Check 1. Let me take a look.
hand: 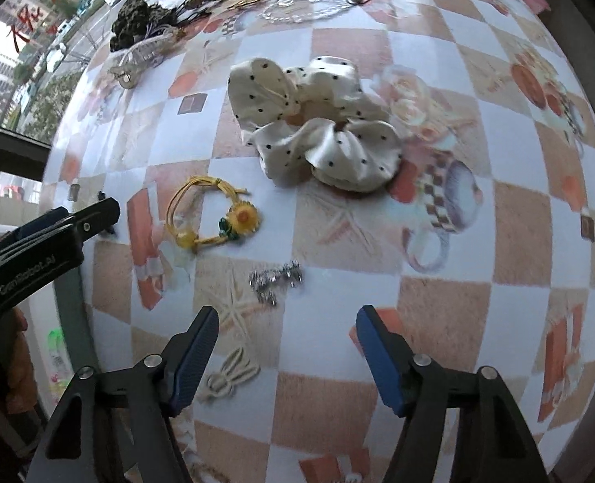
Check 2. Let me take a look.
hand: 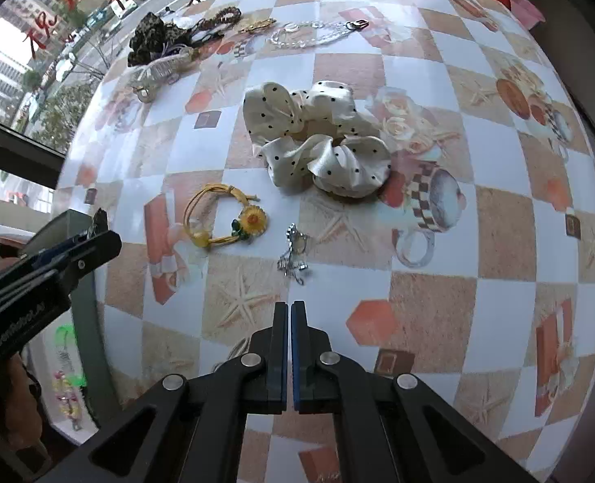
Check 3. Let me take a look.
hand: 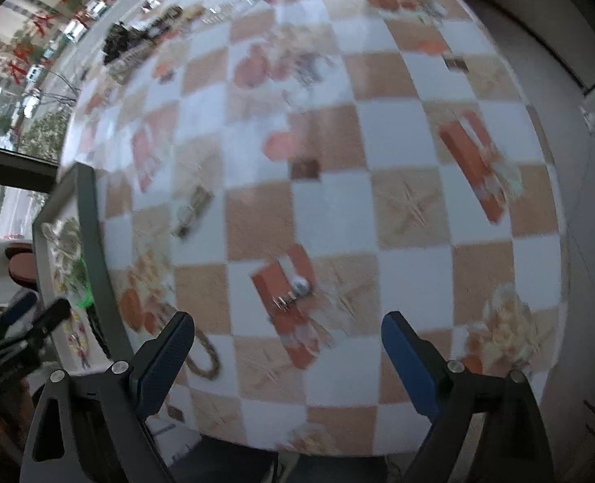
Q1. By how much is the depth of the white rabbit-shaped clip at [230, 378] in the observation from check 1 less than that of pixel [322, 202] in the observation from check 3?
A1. 55 millimeters

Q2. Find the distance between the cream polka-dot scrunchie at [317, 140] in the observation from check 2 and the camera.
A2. 151 millimeters

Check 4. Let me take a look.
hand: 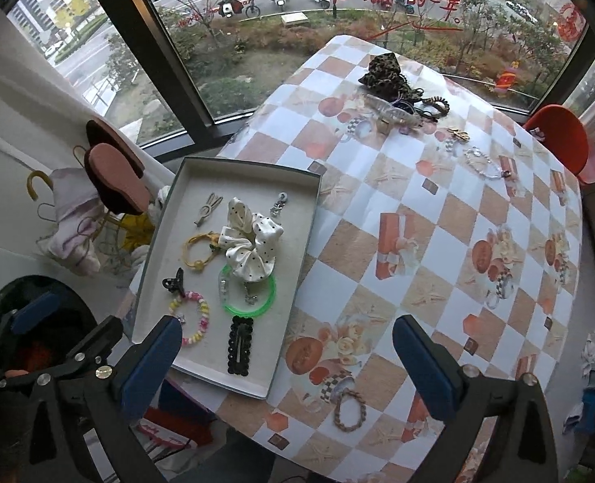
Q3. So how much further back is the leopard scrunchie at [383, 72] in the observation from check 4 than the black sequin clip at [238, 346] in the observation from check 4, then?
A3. 70 millimeters

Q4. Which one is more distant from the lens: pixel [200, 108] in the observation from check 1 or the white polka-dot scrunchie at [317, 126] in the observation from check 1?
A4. pixel [200, 108] in the observation from check 1

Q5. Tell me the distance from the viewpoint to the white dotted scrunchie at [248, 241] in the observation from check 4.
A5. 309 millimeters

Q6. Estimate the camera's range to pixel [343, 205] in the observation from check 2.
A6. 164 millimeters

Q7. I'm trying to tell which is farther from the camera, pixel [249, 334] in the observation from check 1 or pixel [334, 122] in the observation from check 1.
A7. pixel [249, 334] in the observation from check 1

